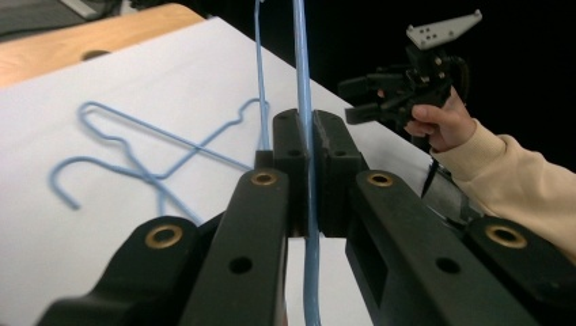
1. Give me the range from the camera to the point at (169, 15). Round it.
0.57 metres
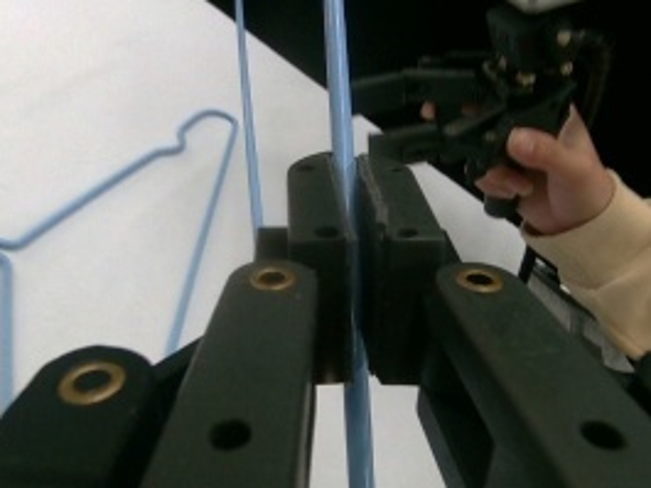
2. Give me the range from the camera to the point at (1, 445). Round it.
0.05 metres
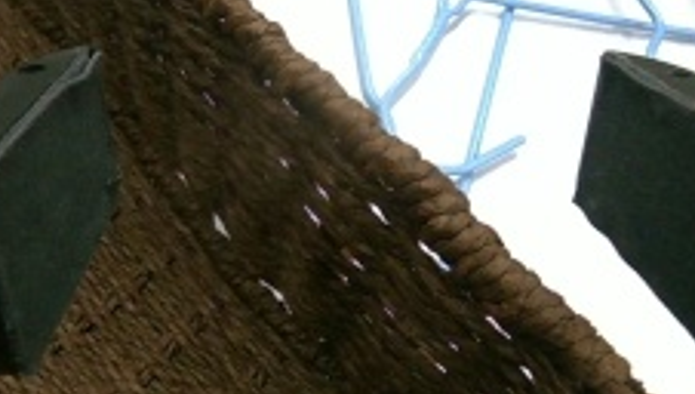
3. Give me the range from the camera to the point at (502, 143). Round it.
0.28 metres
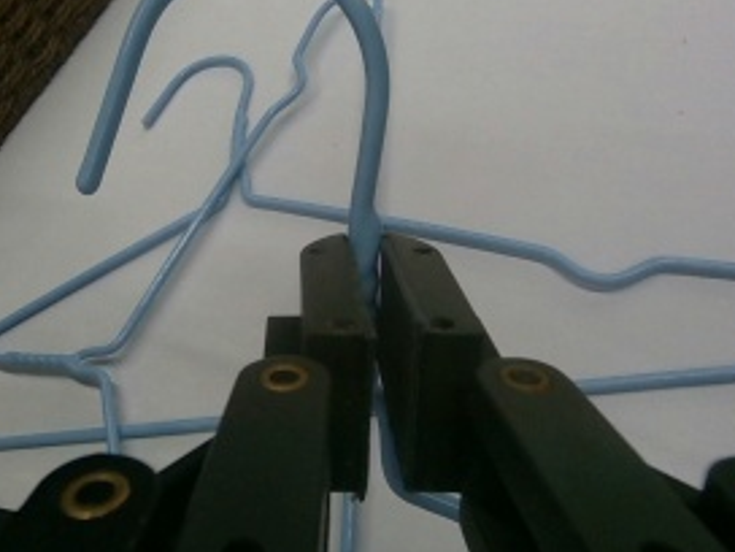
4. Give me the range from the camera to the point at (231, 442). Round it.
0.06 metres
